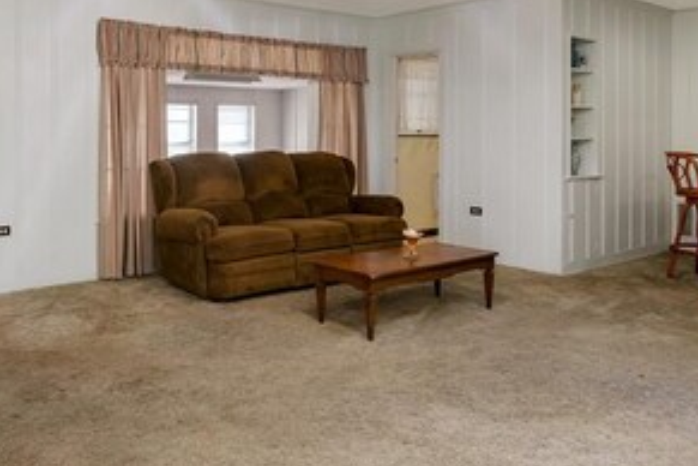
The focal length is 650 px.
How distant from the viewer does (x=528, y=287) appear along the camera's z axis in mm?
5622

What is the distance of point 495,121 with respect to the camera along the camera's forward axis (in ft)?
21.1

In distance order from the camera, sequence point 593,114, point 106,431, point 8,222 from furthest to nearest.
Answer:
point 593,114 > point 8,222 > point 106,431

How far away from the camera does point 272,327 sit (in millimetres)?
4110

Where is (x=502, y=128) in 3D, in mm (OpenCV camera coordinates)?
(1324, -994, 6390)

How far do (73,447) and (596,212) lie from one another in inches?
210

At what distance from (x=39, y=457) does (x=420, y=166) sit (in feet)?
21.0

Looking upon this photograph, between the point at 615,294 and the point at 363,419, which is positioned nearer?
the point at 363,419

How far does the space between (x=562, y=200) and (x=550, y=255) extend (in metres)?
0.49

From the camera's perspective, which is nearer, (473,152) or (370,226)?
(370,226)

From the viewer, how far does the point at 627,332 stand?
4.55 m

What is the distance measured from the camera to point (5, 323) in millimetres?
3834

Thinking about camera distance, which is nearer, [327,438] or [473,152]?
[327,438]

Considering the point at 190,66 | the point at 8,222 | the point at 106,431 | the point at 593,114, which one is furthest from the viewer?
the point at 593,114

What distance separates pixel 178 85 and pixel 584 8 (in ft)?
17.5

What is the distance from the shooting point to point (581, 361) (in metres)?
3.92

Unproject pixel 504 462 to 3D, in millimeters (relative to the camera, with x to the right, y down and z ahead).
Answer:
(513, 801, 2698)

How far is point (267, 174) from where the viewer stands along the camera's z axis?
5701mm

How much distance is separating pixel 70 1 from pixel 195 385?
3304 millimetres

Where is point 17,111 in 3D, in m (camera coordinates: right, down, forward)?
(-2.50, -0.91, 4.46)

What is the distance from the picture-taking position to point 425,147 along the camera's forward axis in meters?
8.26

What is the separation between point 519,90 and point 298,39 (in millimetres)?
2058

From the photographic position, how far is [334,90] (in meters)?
6.76
